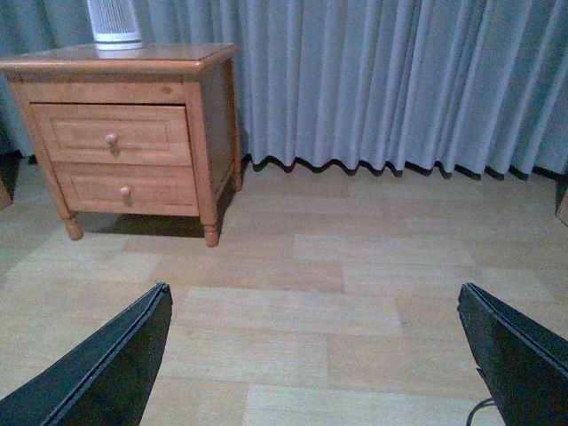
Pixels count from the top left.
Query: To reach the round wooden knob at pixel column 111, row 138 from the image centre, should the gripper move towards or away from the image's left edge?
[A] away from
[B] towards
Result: [B]
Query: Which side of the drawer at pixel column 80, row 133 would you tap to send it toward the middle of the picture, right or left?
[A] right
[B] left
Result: [B]
